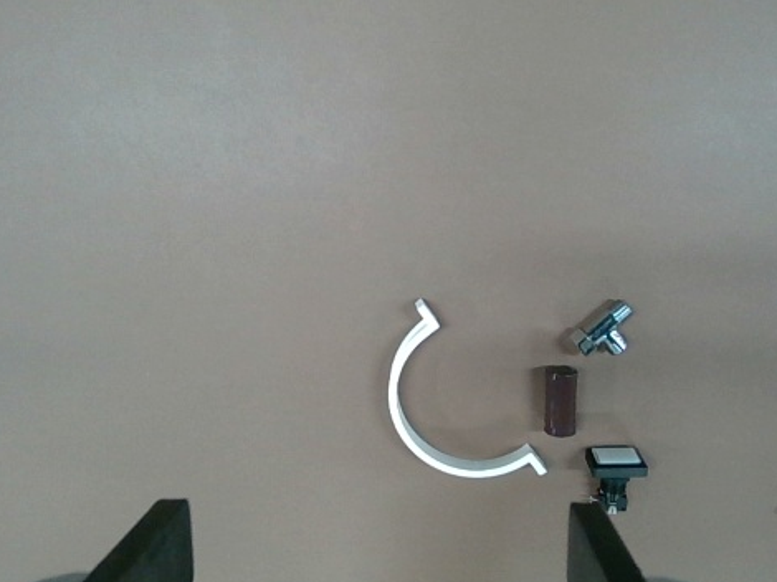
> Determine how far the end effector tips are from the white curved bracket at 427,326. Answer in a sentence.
Right now, the white curved bracket at 427,326 is 41.6 centimeters from the gripper tips.
